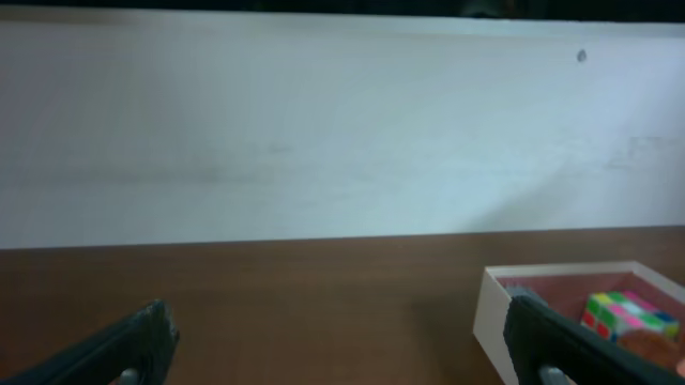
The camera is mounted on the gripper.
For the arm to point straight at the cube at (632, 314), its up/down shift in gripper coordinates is 0.210 meters down.
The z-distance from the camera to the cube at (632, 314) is 0.373 meters.
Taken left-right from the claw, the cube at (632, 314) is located 0.312 meters right.
